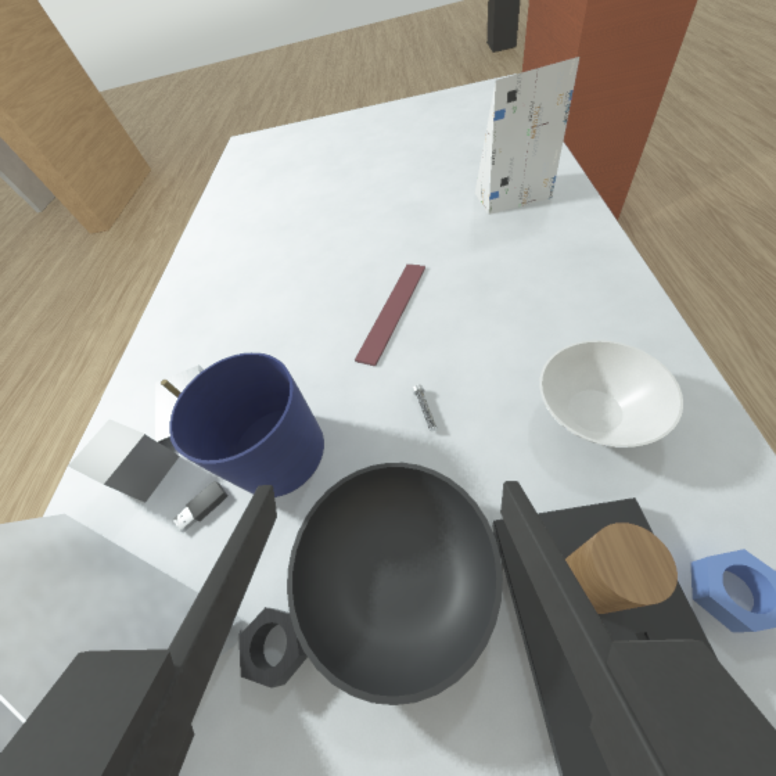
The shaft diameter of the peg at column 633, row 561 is 0.029 m.
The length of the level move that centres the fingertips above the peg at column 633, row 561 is 0.087 m.
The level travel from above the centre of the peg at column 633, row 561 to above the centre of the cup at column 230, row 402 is 0.215 m.
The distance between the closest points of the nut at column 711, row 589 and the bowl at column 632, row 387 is 0.060 m.
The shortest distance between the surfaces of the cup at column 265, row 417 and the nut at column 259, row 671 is 0.068 m.
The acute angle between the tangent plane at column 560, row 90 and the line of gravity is 0 deg.
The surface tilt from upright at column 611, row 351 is 30 deg.
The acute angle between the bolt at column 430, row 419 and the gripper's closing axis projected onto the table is 76 deg.
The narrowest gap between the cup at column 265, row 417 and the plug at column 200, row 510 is 0.011 m.
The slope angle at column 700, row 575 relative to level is 90 deg.
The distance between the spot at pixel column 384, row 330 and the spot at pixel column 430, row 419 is 0.103 m.
